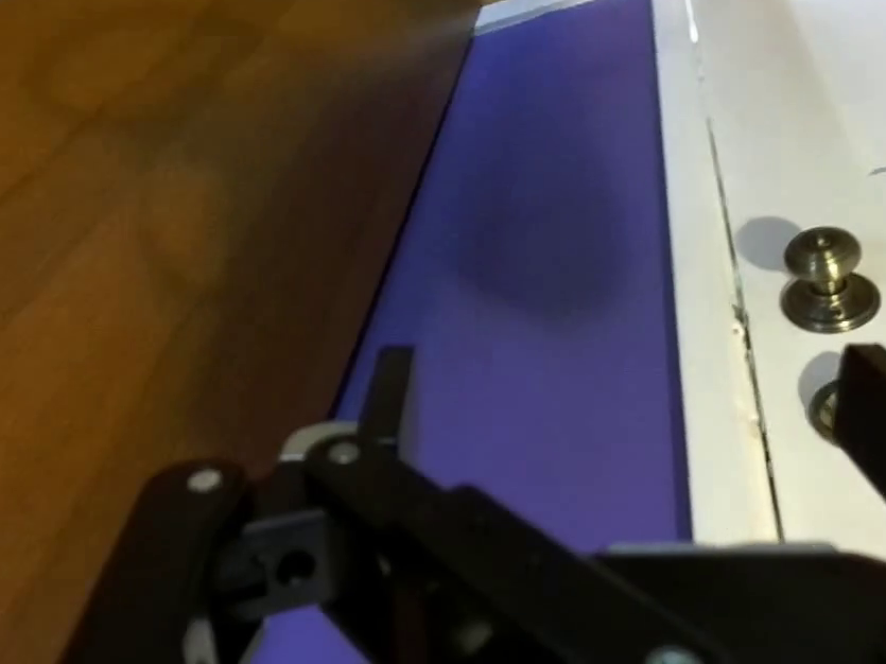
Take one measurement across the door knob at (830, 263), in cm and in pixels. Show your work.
Real span ≈ 7.8 cm
Endpoints: (830, 227), (830, 332)
Span in the image = 332 - 227 = 105 px
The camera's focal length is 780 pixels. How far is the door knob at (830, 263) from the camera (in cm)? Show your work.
Distance from the camera = focal length * real span / span in the image = 780 * 7.8 / 105 = 57.9 cm
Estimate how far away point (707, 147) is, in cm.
79.8
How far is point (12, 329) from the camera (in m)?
0.41
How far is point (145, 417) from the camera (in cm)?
47.8
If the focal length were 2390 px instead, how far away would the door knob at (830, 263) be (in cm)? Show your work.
Distance from the camera = focal length * real span / span in the image = 2390 * 7.8 / 105 = 177.5 cm
